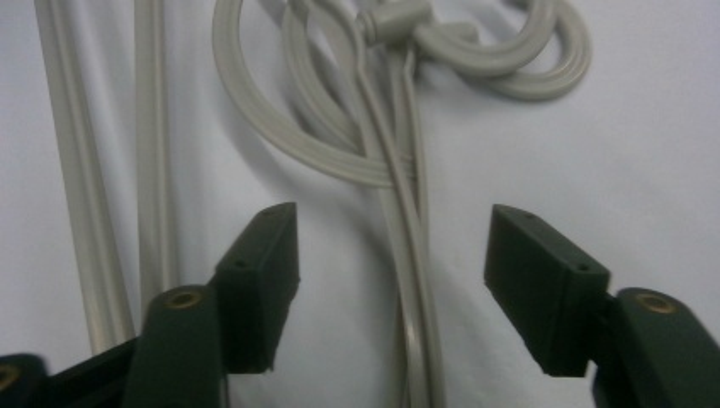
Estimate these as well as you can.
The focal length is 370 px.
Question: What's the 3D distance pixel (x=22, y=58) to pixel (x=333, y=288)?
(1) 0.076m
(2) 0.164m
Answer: (2) 0.164m

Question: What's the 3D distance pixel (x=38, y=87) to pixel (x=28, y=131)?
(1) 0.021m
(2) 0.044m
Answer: (1) 0.021m

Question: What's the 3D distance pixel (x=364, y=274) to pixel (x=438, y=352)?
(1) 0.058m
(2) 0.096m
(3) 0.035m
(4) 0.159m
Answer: (3) 0.035m

